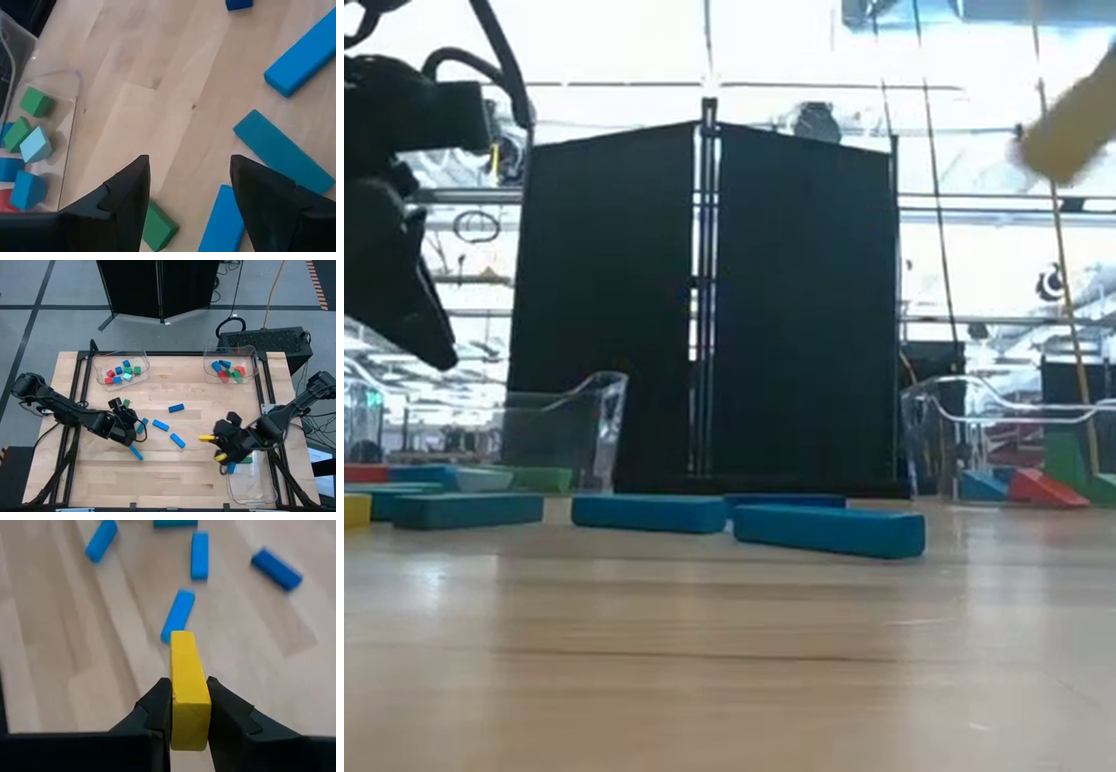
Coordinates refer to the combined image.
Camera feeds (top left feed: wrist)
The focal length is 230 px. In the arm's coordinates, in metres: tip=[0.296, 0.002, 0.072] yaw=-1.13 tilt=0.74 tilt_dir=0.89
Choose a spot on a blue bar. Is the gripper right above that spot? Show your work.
Blue bar: pixel (220, 218)
Where the gripper would land: (219, 181)
Error right in the image ~ 0.001 m
Error up in the image ~ -0.028 m
Image right, in the arm's axes = (cos(yaw), sin(yaw)) = (cos(-1.13), sin(-1.13)) = (0.427, -0.904)
Image up, in the arm's axes = (-sin(yaw), cos(yaw)) = (0.904, 0.427)
Move = error right * image right + error up * image up = 0.001 * (0.427, -0.904) + (-0.028) * (0.904, 0.427) = (-0.025, -0.013) m
New position = tip + move = (0.296, 0.002) + (-0.025, -0.013) = (0.271, -0.011) m
Length of the move = sqrt((-0.025)**2 + (-0.013)**2) = 0.028 m
Lined up (within 0.02 m)? 0.028 >= 0.02, so no
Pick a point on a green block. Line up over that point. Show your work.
Green block: pixel (157, 224)
Where the gripper would land: (219, 181)
Error right in the image ~ -0.052 m
Error up in the image ~ -0.034 m
Image right, in the arm's axes = (cos(yaw), sin(yaw)) = (cos(-1.13), sin(-1.13)) = (0.427, -0.904)
Image up, in the arm's axes = (-sin(yaw), cos(yaw)) = (0.904, 0.427)
Move = error right * image right + error up * image up = -0.052 * (0.427, -0.904) + (-0.034) * (0.904, 0.427) = (-0.053, 0.032) m
New position = tip + move = (0.296, 0.002) + (-0.053, 0.032) = (0.243, 0.034) m
Length of the move = sqrt((-0.053)**2 + 0.032**2) = 0.062 m
Lined up to begin with (within 0.02 m)? 0.062 >= 0.02, so no
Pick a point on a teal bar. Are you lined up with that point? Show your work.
Teal bar: pixel (281, 150)
Where the gripper would land: (219, 181)
Error right in the image ~ 0.049 m
Error up in the image ~ 0.019 m
Image right, in the arm's axes = (cos(yaw), sin(yaw)) = (cos(-1.13), sin(-1.13)) = (0.427, -0.904)
Image up, in the arm's axes = (-sin(yaw), cos(yaw)) = (0.904, 0.427)
Move = error right * image right + error up * image up = 0.049 * (0.427, -0.904) + 0.019 * (0.904, 0.427) = (0.038, -0.036) m
New position = tip + move = (0.296, 0.002) + (0.038, -0.036) = (0.334, -0.034) m
Length of the move = sqrt(0.038**2 + (-0.036)**2) = 0.052 m
Lined up (within 0.02 m)? 0.052 >= 0.02, so no
